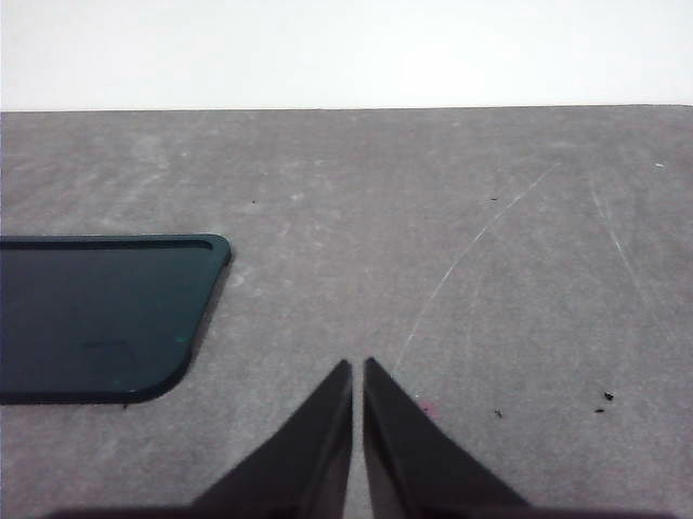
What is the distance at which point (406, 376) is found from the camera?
0.890ft

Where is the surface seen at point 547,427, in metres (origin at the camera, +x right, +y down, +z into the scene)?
(0.095, 0.084, 0.244)

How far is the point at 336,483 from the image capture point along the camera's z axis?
3.68 inches

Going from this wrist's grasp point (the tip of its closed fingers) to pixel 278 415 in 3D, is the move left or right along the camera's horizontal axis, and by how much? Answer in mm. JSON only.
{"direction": "left", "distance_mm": 40}

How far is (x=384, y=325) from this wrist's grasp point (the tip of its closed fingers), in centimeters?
18.4

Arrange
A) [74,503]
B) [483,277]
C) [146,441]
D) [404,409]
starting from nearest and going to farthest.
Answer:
[404,409]
[74,503]
[146,441]
[483,277]

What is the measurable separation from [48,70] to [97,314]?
0.495m

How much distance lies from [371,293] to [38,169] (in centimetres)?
40.9

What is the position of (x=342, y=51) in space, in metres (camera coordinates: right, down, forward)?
(-0.016, -0.266, 0.628)

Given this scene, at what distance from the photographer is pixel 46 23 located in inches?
24.12

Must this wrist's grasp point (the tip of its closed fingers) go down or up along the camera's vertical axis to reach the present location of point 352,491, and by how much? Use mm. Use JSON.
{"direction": "down", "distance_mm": 74}

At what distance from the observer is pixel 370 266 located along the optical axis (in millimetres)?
362

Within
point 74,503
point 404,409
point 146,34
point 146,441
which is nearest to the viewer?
point 404,409

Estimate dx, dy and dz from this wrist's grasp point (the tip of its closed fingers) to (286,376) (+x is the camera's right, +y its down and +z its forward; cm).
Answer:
(-3.9, 3.7, 15.0)

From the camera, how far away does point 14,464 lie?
22.9 cm

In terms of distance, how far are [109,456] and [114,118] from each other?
21.49 inches

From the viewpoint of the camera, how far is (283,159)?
0.534 metres

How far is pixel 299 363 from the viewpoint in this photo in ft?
0.921

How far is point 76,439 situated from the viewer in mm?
241

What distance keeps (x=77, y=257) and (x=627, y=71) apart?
2.200 ft

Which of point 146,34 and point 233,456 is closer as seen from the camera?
point 233,456

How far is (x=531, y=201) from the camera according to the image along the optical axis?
445mm

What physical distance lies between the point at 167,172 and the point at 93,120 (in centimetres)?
22.4

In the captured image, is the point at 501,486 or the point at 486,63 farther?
the point at 486,63

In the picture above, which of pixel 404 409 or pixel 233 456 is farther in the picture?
pixel 233 456

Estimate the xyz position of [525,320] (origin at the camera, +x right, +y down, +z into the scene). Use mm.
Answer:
(108, 40, 310)

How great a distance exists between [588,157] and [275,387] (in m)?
0.433
